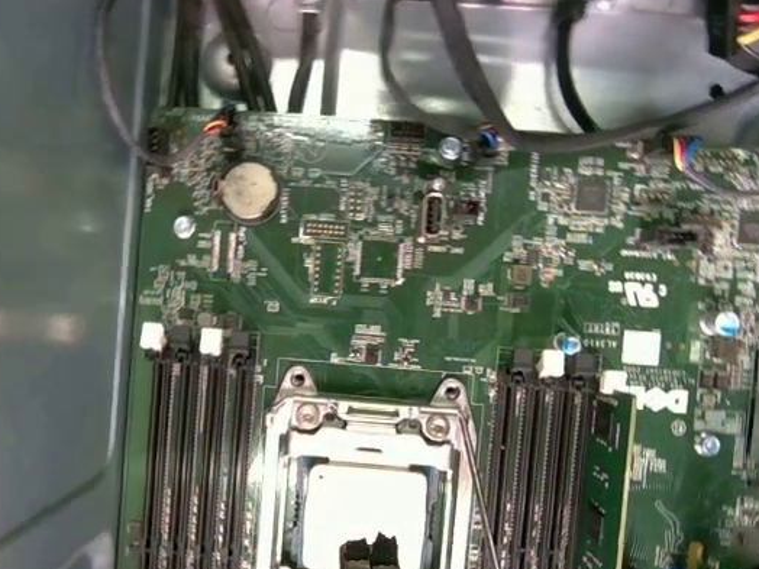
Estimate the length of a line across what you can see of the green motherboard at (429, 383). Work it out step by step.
Physical span ≈ 22.5 cm
Edge pixels: (133, 383), (755, 385)
Apparent span = √((755 - 133)² + (385 - 383)²) = 622 px
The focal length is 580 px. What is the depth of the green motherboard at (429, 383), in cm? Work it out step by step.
Depth = focal length · physical span / apparent span = 580 · 22.5 / 622 = 21.0 cm
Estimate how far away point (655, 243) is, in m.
0.20
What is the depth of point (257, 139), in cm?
21.0
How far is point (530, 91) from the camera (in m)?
0.22
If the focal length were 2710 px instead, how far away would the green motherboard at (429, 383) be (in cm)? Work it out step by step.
Depth = focal length · physical span / apparent span = 2710 · 22.5 / 622 = 98.0 cm
